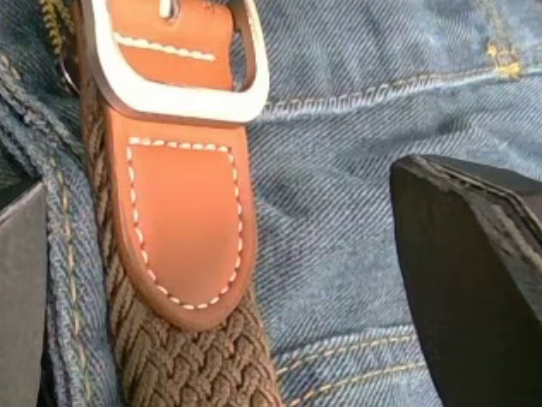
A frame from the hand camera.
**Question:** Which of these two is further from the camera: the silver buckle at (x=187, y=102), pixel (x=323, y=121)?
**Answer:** Pixel (x=323, y=121).

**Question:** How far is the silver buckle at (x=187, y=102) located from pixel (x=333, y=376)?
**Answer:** About 60 mm.

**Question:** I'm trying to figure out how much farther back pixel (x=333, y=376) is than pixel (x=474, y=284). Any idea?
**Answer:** About 49 mm.

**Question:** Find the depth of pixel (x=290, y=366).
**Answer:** About 126 mm.

